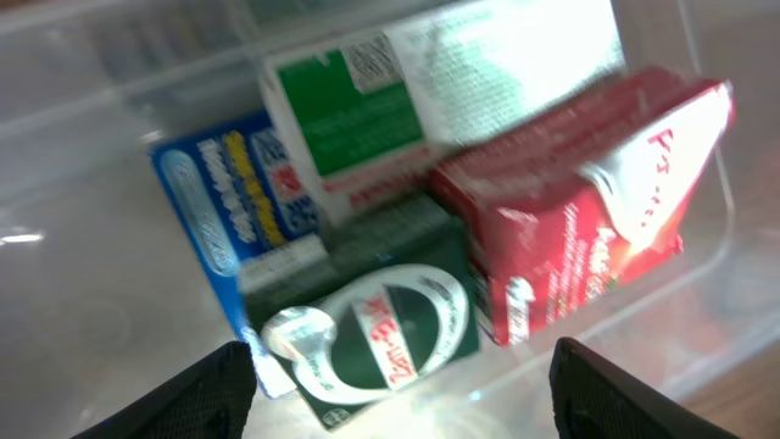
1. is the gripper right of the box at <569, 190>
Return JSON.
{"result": false}
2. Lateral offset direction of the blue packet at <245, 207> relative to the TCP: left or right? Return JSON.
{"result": "left"}
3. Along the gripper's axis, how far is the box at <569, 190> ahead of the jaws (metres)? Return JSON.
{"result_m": 0.03}
